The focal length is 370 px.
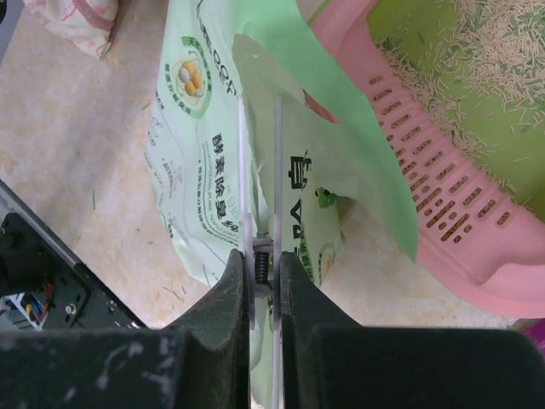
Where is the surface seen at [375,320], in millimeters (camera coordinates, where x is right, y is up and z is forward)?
(102, -114, 357)

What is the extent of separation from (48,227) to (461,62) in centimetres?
56.7

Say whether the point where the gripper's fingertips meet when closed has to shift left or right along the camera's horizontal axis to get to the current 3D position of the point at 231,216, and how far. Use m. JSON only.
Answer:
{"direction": "left", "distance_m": 0.024}

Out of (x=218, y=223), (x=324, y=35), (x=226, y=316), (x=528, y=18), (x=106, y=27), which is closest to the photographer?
(x=226, y=316)

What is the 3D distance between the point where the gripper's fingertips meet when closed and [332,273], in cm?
23.9

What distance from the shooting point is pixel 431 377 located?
0.102 feet

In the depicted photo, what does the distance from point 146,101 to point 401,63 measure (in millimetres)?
309

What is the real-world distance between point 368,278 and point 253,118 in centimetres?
25.4

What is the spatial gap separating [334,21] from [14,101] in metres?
0.543

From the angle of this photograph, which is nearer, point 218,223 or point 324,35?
point 218,223

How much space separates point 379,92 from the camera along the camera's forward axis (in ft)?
0.883

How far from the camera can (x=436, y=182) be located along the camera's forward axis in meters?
0.253

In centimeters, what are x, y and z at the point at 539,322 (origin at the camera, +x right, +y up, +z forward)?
(21.7, -9.6, 28.9)

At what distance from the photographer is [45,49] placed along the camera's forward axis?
55.0 centimetres

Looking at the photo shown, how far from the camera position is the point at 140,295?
0.472 m

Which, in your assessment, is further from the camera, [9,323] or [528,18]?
[9,323]

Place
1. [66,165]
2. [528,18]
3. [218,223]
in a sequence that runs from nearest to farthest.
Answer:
[218,223]
[528,18]
[66,165]

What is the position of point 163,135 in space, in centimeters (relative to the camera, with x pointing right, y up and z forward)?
(-7.9, 5.1, 27.2)

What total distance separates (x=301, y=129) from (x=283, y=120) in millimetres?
13

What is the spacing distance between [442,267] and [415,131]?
9.7 cm

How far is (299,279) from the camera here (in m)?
0.108

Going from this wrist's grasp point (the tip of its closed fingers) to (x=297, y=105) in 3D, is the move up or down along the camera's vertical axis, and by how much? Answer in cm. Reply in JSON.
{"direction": "up", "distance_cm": 6.6}

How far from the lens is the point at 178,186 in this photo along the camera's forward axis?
26.6 centimetres

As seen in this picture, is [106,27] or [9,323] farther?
[9,323]

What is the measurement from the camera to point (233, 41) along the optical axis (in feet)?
0.495

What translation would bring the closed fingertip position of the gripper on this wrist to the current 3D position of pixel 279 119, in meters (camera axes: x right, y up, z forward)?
(0.003, 0.058, 0.011)

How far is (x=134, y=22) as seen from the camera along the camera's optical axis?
19.01 inches
